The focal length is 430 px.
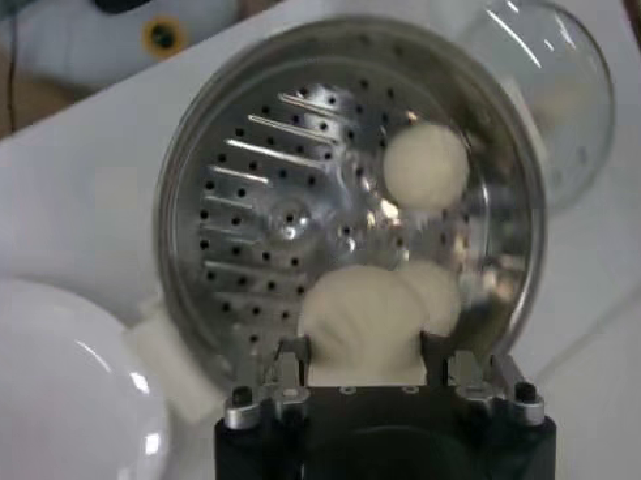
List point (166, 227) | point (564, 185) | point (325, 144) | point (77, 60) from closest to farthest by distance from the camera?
point (166, 227), point (325, 144), point (564, 185), point (77, 60)

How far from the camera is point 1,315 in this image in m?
0.435

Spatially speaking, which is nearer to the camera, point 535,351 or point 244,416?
point 244,416

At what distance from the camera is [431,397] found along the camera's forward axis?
0.504 ft

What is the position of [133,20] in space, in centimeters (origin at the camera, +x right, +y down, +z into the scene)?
(-38.1, -45.0, 91.0)

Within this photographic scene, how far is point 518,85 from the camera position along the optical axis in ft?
1.856

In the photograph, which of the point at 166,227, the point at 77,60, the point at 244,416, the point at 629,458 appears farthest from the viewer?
the point at 77,60

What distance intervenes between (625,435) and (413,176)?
39.2cm

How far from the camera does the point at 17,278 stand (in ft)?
1.428

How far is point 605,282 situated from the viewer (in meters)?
0.623

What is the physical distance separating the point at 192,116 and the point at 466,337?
0.891 ft

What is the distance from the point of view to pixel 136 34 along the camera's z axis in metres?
0.916

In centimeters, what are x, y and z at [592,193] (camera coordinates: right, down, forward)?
(40.2, -6.9, 60.7)

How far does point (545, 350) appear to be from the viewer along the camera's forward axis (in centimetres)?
60.4

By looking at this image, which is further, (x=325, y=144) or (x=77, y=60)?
(x=77, y=60)

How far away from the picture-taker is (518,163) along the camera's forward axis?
338mm

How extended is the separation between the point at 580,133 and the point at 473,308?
38.6 centimetres

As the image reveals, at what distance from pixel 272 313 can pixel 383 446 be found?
24.2cm

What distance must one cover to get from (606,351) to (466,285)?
1.120 feet

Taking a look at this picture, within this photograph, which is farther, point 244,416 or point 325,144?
point 325,144

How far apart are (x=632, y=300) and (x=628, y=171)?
0.198 metres

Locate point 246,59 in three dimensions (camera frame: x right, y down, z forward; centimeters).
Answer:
(-4.7, -11.5, 27.9)

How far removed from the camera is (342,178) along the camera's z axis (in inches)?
14.42
